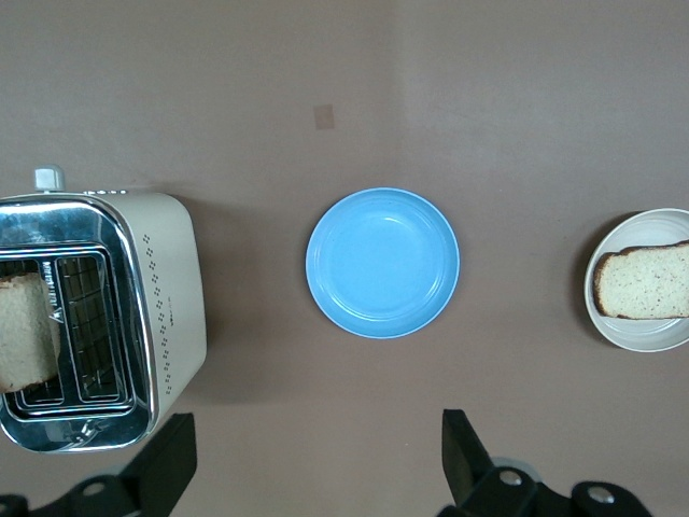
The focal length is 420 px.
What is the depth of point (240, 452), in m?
0.603
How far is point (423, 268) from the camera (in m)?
0.552
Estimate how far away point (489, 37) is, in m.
0.510
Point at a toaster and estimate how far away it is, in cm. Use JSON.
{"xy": [92, 324], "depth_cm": 39.5}
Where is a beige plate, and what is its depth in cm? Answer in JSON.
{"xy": [637, 336], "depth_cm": 57.5}
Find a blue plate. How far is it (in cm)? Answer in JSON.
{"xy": [382, 264], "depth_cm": 55.2}
